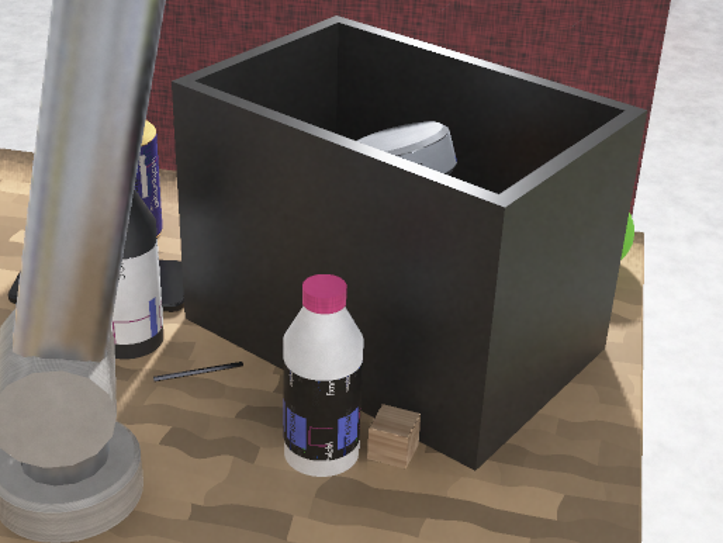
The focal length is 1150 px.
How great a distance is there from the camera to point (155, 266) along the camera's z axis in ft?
3.021

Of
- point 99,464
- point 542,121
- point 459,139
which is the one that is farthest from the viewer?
point 459,139

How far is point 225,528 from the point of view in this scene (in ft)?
2.579

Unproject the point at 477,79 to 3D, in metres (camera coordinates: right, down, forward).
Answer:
(0.094, -0.156, 0.932)

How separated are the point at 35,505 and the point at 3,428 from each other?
66 mm

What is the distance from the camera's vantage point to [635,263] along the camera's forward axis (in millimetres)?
1098

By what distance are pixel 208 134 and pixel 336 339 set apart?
205 millimetres

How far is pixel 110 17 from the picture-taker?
1.987 feet

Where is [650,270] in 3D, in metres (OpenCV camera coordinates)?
(0.678, -0.002, 2.707)

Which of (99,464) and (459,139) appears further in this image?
(459,139)

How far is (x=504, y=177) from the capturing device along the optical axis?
95.6cm

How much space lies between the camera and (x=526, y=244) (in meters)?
0.773

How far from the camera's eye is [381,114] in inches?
39.85

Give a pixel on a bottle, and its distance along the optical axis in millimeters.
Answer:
[322,381], 787 millimeters

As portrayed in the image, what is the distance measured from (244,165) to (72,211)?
22.3 centimetres

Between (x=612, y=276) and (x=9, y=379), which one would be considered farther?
(x=612, y=276)

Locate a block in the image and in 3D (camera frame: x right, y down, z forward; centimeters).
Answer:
[394, 436], at (2.4, 11.9, 83.0)

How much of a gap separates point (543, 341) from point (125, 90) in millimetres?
381

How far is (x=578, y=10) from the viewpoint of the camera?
1.406 metres
